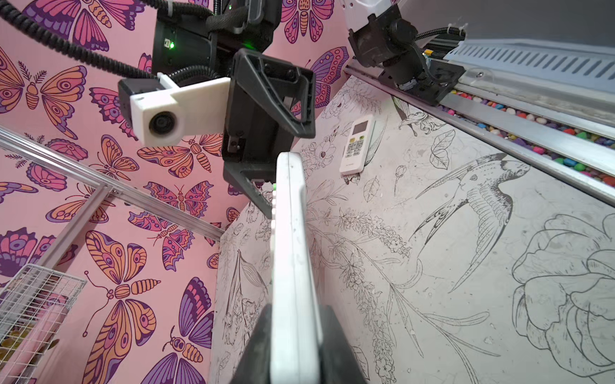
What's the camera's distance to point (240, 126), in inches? 8.5
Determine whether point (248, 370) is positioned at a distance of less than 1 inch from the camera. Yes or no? No.
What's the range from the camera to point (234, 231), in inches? 32.7
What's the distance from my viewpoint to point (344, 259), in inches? 16.7
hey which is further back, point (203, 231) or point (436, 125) point (203, 231)
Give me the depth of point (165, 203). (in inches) 33.0
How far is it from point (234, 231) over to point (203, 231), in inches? 6.5
